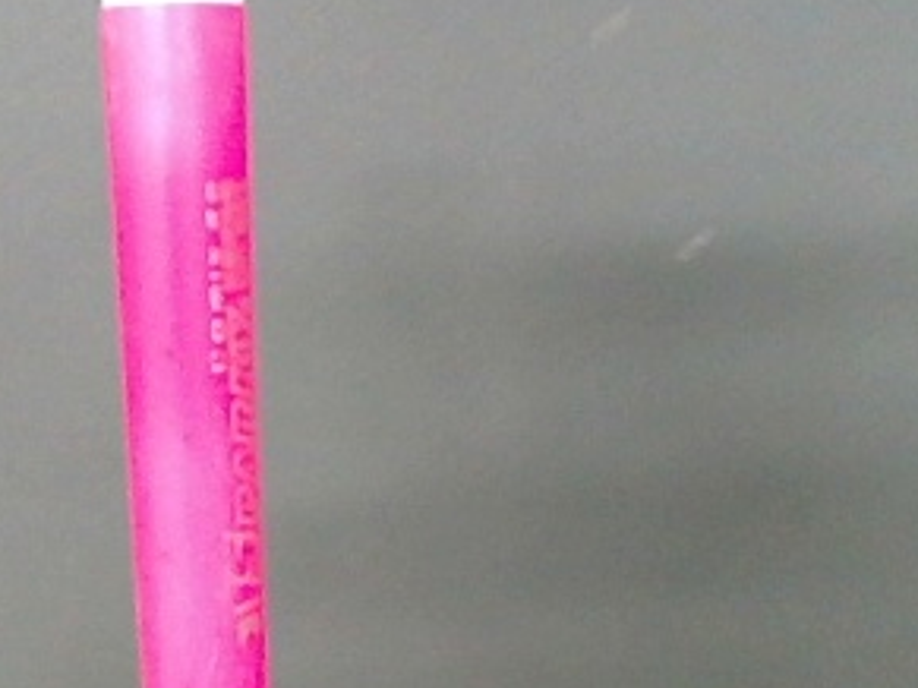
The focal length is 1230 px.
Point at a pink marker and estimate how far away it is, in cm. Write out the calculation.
Position in the image: (171, 23)
Edge pixels: (123, 375), (252, 369)
Size in pixels = sqrt((252 - 123)^2 + (375 - 369)^2) = 129 px
True size ≈ 1.5 cm
Depth = focal length * true size / size in pixels = 1230 * 1.5 / 129 = 14.3 cm
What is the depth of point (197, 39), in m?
0.132
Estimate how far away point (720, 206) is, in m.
0.382
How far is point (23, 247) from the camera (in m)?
0.384
